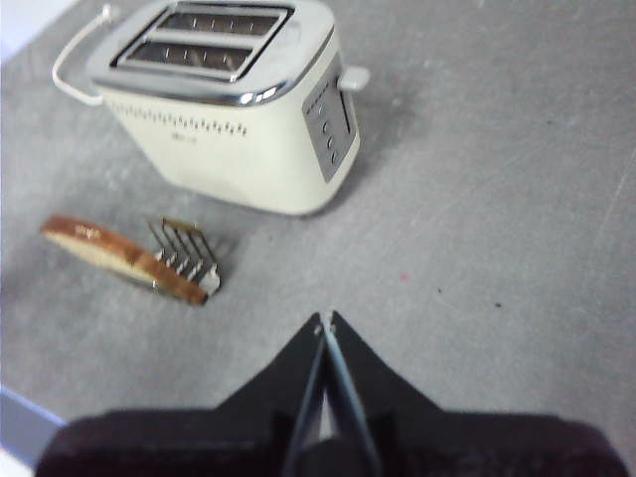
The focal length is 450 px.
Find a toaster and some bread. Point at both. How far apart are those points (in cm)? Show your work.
Toaster: pixel (231, 91), depth ≈ 37.5 cm
Bread: pixel (102, 247), depth ≈ 37.2 cm
Offset across the image ≈ 16.7 cm
Depth offset = 37.5 − 37.2 = 0.3 cm
Distance = √(offset across the image² + depth offset²) = √(16.7² + 0.3²) = 16.7 cm
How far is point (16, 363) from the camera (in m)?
0.48
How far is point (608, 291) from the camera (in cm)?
39.4
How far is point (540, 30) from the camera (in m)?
0.61
